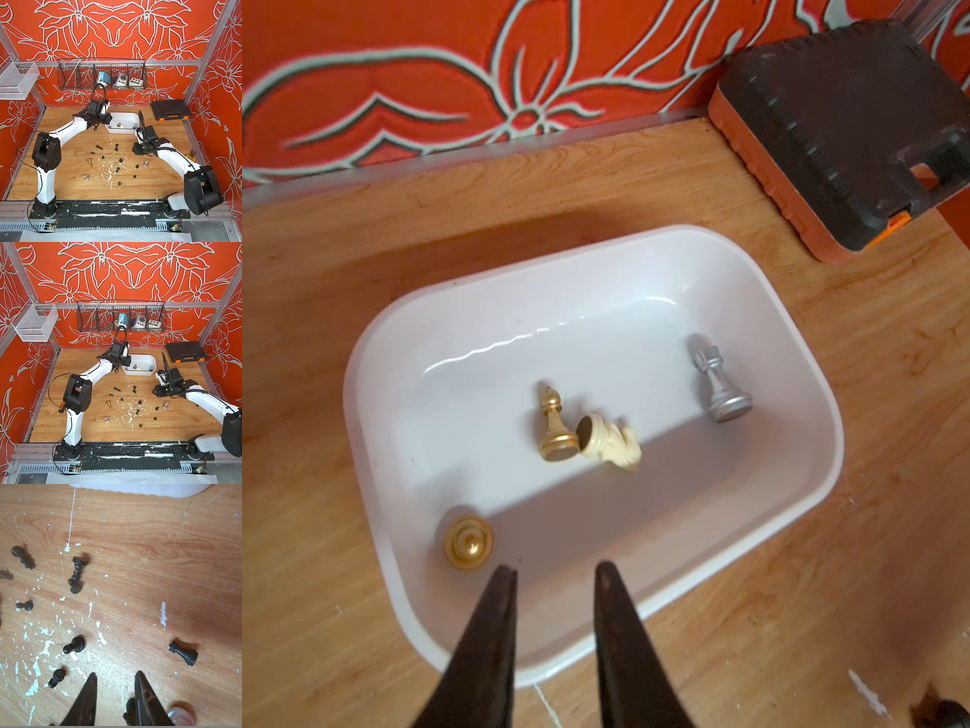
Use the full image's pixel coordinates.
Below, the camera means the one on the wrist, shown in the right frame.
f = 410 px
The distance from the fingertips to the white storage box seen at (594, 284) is 190 mm.
